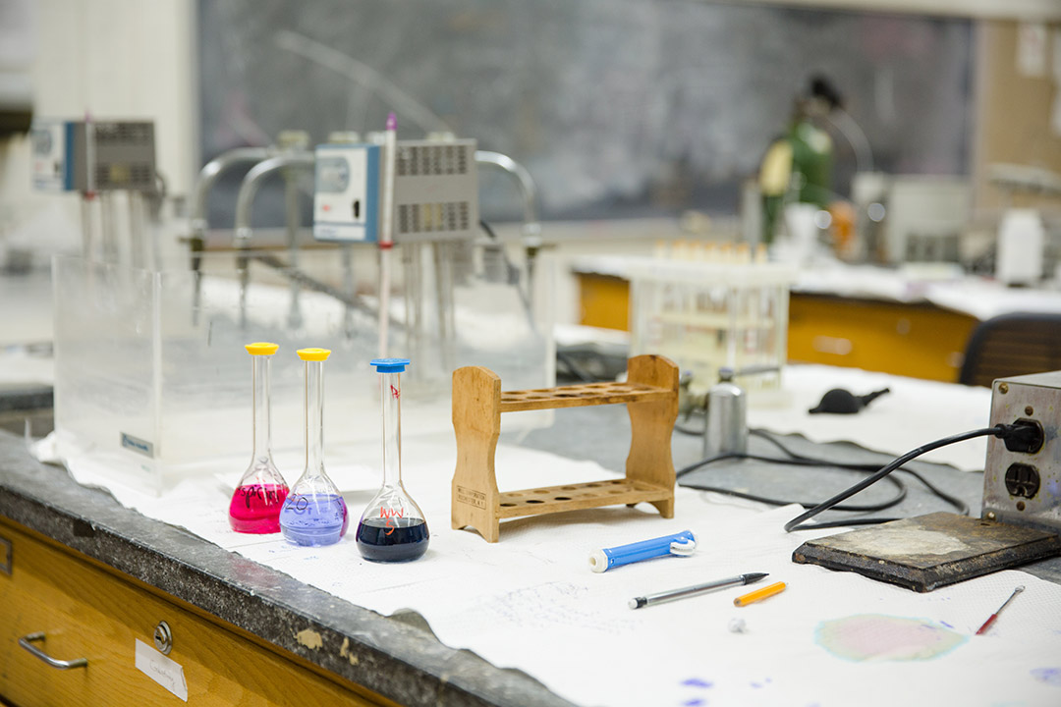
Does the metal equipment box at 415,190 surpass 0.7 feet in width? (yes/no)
no

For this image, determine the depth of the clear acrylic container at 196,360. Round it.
6 feet

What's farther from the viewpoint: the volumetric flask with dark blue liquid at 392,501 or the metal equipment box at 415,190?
the metal equipment box

